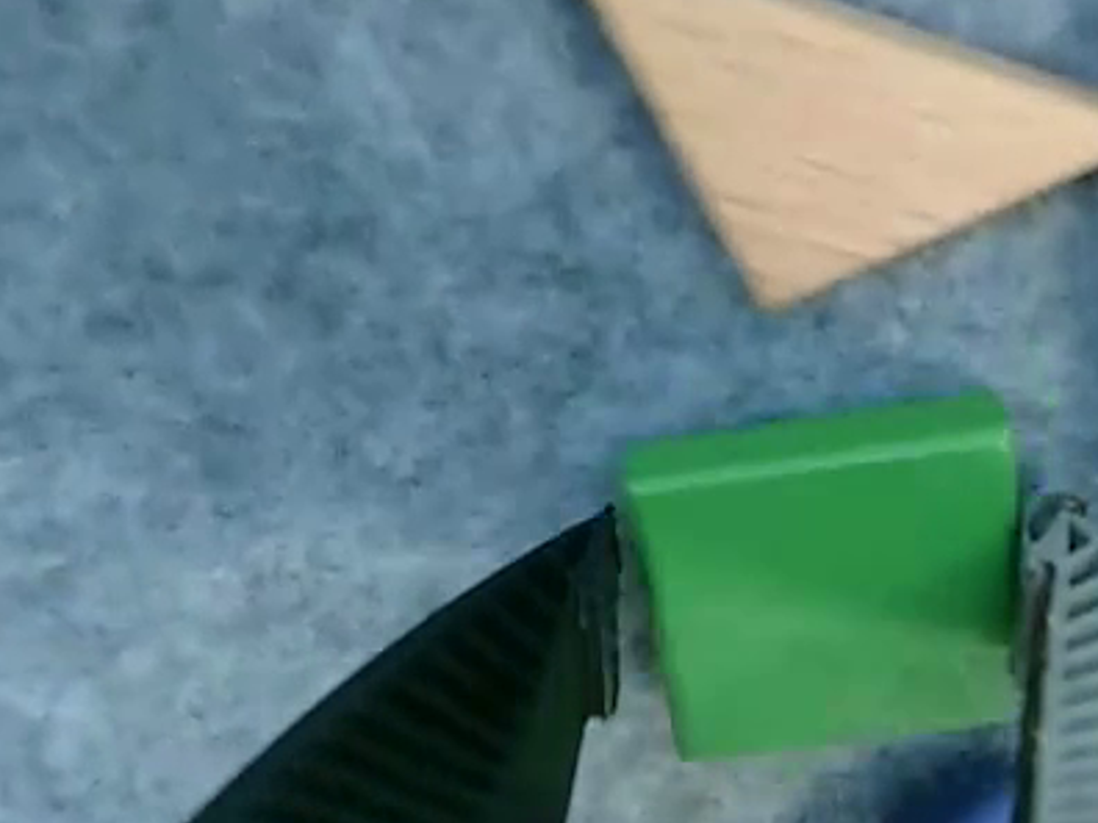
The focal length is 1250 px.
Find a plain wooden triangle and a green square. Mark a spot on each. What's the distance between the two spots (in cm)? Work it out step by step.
Plain wooden triangle: pixel (830, 145), depth ≈ 9.5 cm
Green square: pixel (824, 572), depth ≈ 11.6 cm
Offset in the image plane ≈ 3.6 cm
Depth offset = 11.6 − 9.5 = 2.1 cm
Total distance = √(offset in the image plane² + depth offset²) = √(3.6² + 2.1²) = 4.2 cm
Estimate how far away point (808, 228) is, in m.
0.098
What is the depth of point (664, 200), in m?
0.107
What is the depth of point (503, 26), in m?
0.099
